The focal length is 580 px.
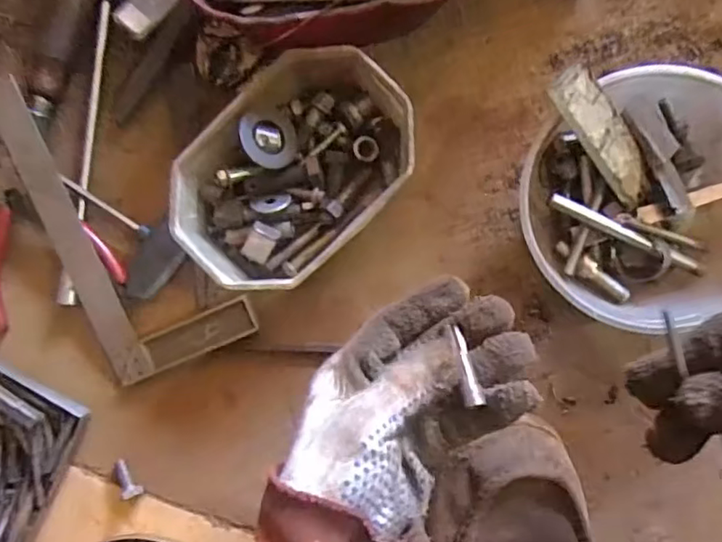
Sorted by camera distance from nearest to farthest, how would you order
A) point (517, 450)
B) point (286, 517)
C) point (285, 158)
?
point (286, 517) < point (517, 450) < point (285, 158)

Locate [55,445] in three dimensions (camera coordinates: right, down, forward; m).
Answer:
(-0.238, 0.136, 0.449)

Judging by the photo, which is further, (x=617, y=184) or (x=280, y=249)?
(x=280, y=249)

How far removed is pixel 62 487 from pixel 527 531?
353 millimetres

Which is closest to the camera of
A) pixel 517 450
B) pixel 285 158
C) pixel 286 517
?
pixel 286 517

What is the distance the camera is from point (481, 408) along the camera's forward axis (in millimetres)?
314

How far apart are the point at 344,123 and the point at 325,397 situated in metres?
0.212

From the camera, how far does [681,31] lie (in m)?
0.428

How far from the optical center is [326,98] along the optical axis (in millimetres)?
427

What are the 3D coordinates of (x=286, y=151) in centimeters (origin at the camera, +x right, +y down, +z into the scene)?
(-5.5, -8.8, 42.5)

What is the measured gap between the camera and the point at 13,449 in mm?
447

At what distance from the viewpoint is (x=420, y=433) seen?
0.326 meters

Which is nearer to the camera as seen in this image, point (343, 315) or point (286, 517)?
point (286, 517)

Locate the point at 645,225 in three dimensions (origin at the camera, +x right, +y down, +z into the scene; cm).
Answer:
(19.7, -3.2, 40.0)

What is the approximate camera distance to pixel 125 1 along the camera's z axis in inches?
17.43

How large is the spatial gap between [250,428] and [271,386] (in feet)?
0.124

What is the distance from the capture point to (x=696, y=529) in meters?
0.438

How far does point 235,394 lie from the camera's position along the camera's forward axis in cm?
46.0

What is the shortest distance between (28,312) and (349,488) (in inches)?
12.98

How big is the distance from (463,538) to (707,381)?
0.617 feet

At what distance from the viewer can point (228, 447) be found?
1.507 ft

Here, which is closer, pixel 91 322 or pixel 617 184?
pixel 617 184

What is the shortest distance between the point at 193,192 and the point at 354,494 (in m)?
0.247
